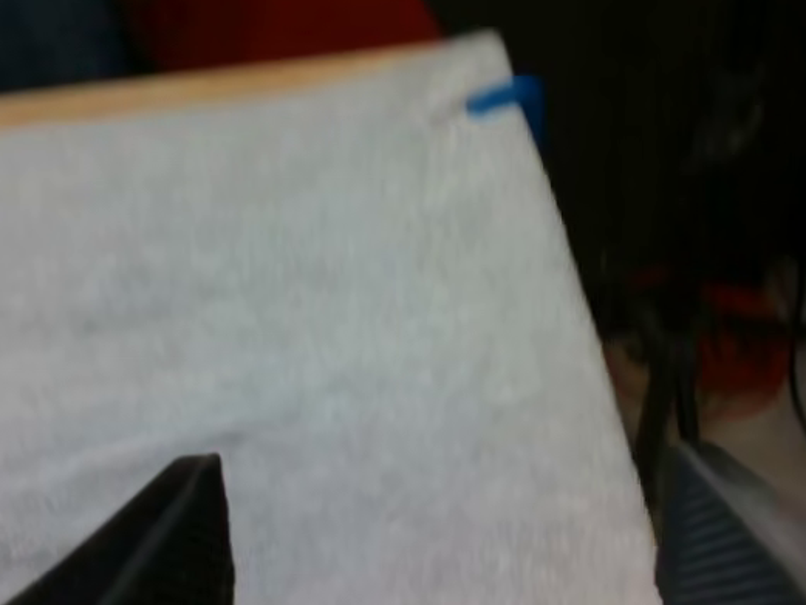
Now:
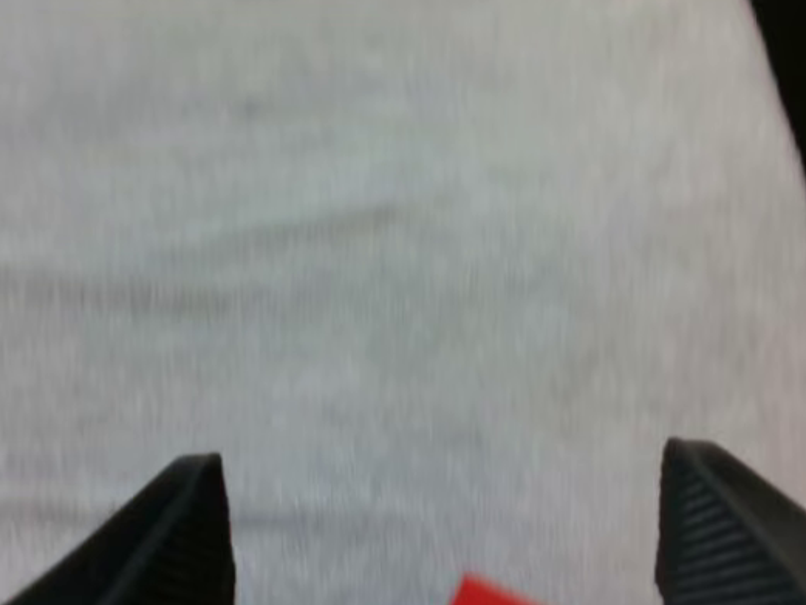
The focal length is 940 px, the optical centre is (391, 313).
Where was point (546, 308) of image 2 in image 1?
[393, 528]
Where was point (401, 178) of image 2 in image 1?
[247, 394]
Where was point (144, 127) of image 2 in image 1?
out of view
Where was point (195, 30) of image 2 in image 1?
[26, 235]
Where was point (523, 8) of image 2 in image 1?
[347, 196]
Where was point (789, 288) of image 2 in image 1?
[601, 487]
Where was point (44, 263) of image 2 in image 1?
out of view
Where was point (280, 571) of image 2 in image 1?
out of view
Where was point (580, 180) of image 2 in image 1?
[413, 384]
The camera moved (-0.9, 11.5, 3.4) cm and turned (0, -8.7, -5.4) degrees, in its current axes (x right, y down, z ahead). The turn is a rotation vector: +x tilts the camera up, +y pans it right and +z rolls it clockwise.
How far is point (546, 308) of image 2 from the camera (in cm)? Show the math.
Match in image 1: (393, 528)
Lens distortion: small
Corrected for the turn = (393, 528) rotated by (0, 8.7, 5.4) degrees = (516, 536)
Parallax in y = 536 - 308 = 228 px
Pixels from centre = 536 - 313 = 223 px
Depth = (focal length * move down - pixels from centre * move ahead) / parallax = (940 * 11.5 - 223 * 3.4) / 228 = (10810 - 758.2) / 228 = 10051.8 / 228 = 44.1 cm
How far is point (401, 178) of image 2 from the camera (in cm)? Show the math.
Match in image 1: (247, 394)
Lens distortion: small
Corrected for the turn = (247, 394) rotated by (0, 8.7, 5.4) degrees = (384, 386)
Parallax in y = 386 - 178 = 208 px
Pixels from centre = 386 - 313 = 73 px
Depth = (focal length * move down - pixels from centre * move ahead) / parallax = (940 * 11.5 - 73 * 3.4) / 208 = (10810 - 248.2) / 208 = 10561.8 / 208 = 50.8 cm
